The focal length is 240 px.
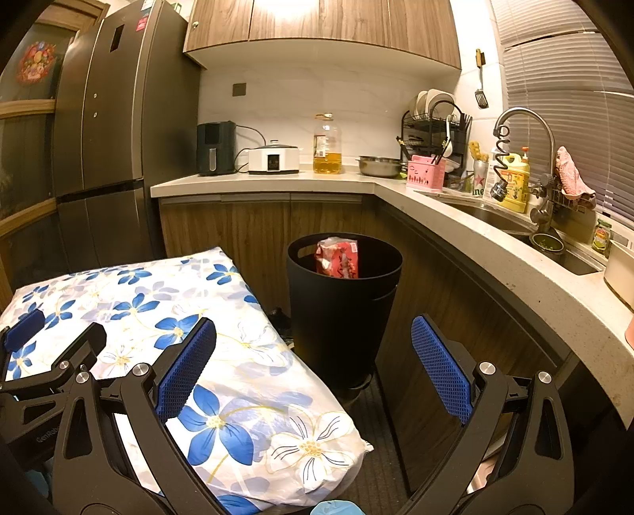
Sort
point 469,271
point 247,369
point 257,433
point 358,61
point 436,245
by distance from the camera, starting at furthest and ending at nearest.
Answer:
1. point 358,61
2. point 436,245
3. point 469,271
4. point 247,369
5. point 257,433

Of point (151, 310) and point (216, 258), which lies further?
point (216, 258)

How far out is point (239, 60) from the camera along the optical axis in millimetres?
1079

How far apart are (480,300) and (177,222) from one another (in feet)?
3.661

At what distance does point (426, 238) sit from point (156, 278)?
2.142ft

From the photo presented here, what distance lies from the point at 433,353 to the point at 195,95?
1.647m

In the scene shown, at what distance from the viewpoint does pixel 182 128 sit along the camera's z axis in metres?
1.081

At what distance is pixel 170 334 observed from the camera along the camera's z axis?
1.014ft

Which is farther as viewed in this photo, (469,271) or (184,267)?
(184,267)

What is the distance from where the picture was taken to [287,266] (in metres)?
0.435

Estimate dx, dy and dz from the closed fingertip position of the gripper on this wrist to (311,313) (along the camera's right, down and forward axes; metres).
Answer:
(-0.006, 0.072, 0.284)

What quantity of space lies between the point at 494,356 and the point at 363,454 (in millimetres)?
266

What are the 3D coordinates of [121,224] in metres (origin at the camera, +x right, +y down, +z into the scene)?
(-0.844, -0.122, 0.802)

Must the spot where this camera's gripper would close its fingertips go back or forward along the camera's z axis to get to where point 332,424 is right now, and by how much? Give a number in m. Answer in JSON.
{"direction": "forward", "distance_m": 0.078}

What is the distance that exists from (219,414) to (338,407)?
134 mm

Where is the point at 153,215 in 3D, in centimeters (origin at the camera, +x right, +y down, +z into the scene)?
(-73.4, -16.6, 92.0)

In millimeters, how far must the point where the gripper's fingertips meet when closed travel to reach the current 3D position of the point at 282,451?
176

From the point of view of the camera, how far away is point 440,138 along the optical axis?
1126mm

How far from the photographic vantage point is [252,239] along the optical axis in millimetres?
1009

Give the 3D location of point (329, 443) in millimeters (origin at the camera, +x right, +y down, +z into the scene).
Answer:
(16, 198, 191)

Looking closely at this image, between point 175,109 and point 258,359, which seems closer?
point 258,359

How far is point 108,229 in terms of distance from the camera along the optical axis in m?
0.801

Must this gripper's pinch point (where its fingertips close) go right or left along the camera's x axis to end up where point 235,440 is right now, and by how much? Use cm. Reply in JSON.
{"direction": "left", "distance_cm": 8.2}

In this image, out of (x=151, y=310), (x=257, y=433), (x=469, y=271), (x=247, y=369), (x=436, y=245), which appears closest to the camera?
(x=257, y=433)

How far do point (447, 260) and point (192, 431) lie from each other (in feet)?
1.746

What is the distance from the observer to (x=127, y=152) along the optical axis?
692 millimetres

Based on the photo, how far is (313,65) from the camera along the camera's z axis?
1.173 m
